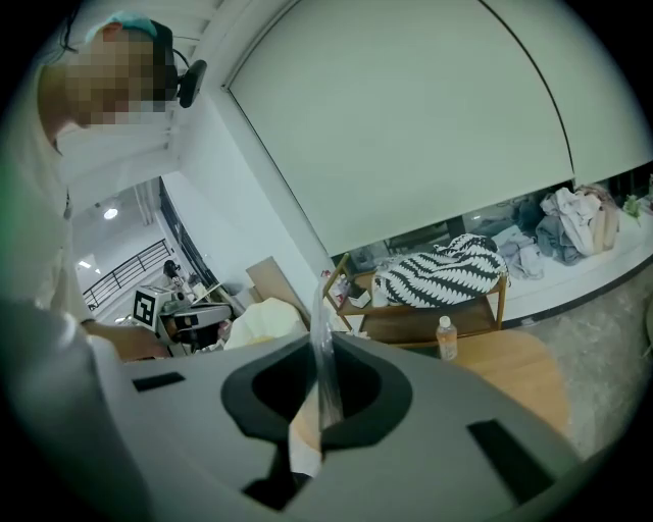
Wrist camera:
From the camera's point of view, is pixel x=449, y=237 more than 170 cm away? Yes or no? No.
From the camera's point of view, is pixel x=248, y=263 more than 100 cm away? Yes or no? Yes.
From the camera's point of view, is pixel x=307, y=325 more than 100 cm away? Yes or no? Yes.
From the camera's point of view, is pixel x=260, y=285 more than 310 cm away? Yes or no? No.
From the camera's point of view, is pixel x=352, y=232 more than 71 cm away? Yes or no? Yes.
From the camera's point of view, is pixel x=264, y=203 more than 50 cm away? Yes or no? Yes.
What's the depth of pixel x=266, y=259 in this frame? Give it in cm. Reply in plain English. The distance from the camera to pixel x=266, y=259 comes out to 135 cm.
